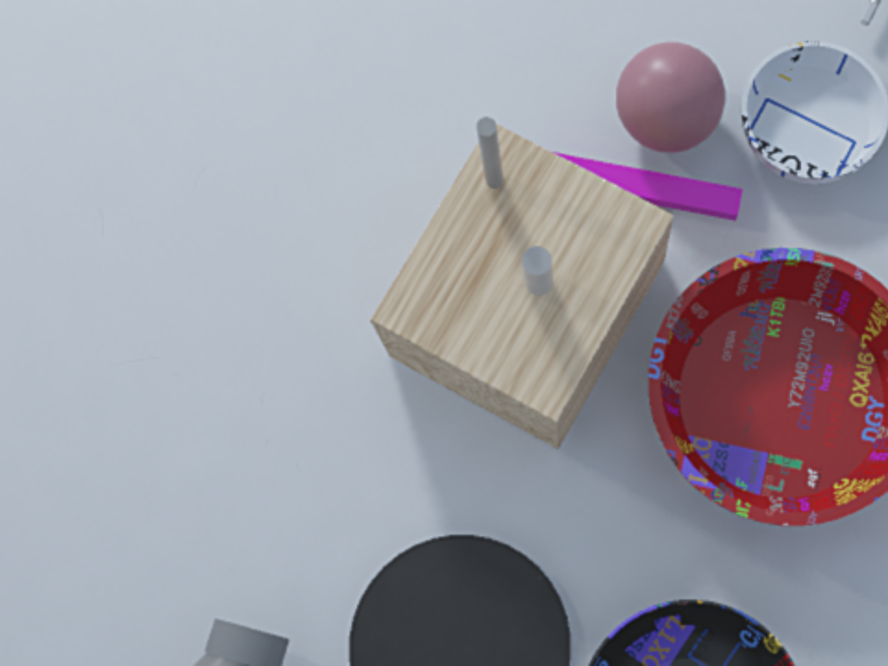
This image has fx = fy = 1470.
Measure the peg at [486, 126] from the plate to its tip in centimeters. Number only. 5.5
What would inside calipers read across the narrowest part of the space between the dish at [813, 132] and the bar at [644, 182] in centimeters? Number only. 1.4
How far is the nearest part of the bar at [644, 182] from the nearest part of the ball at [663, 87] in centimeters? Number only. 0.9
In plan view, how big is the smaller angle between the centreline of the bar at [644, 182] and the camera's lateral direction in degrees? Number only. 13
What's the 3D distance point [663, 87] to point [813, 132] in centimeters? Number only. 7.9
